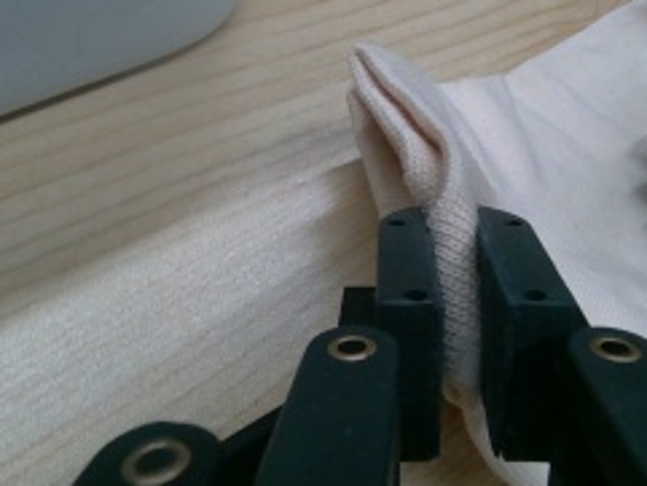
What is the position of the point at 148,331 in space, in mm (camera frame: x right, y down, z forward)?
(-33, 17, 119)

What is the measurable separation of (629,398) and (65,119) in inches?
5.13

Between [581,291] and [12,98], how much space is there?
0.419 ft

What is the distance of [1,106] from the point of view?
132 millimetres

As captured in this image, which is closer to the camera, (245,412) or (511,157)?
(245,412)

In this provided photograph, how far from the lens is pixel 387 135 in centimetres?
10.8

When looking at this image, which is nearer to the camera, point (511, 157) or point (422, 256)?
point (422, 256)

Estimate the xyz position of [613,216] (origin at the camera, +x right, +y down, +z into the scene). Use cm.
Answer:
(7.3, -0.7, 13.9)

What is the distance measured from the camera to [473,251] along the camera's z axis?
0.306ft

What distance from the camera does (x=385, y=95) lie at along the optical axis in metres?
0.111

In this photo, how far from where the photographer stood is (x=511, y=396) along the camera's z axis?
0.249 ft

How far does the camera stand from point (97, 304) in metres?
0.120

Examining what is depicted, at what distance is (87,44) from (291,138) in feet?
0.161

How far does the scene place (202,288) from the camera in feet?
0.409

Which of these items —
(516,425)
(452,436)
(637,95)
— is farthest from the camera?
(637,95)

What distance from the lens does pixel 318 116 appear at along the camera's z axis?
0.153 m

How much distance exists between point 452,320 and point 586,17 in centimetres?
15.8

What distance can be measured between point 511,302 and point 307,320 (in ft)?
0.192

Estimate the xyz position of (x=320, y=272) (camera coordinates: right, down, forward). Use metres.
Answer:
(0.000, 0.006, 0.130)

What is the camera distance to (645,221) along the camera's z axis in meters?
0.140

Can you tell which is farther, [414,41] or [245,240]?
[414,41]

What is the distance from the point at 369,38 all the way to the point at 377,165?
67mm

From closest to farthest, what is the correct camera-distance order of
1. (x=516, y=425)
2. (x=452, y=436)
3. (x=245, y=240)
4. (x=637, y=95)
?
(x=516, y=425) → (x=452, y=436) → (x=245, y=240) → (x=637, y=95)
